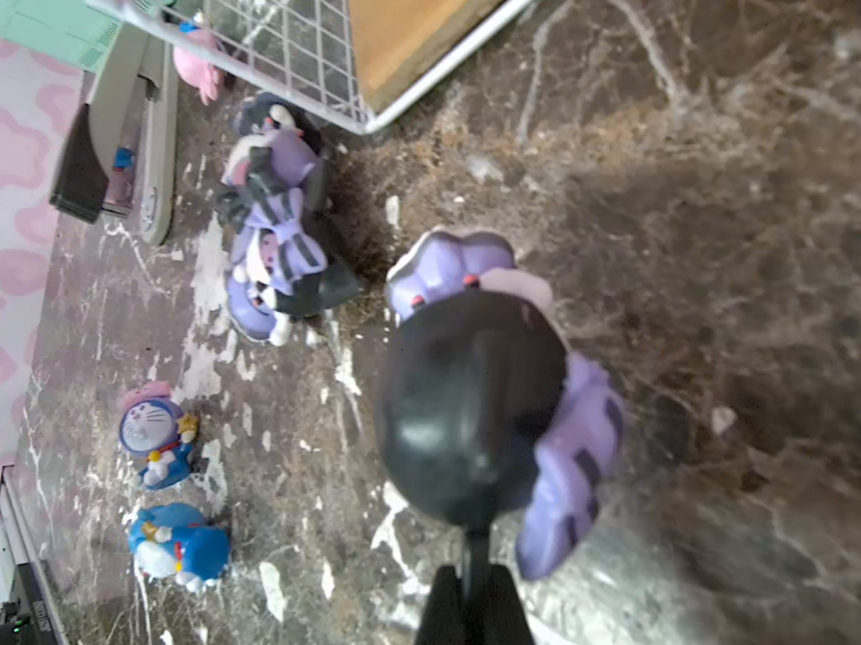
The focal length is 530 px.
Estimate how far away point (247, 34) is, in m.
0.29
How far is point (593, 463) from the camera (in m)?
0.08
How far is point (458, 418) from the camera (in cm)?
7.4
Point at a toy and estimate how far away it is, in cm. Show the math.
Position in the image: (179, 546)
Opposite edges: (131, 526), (228, 563)
Span in pixels = sqrt((228 - 131)^2 + (563 - 526)^2) = 104 px
Actual span ≈ 4.3 cm
Depth = focal length * actual span / span in pixels = 530 * 4.3 / 104 = 21.9 cm
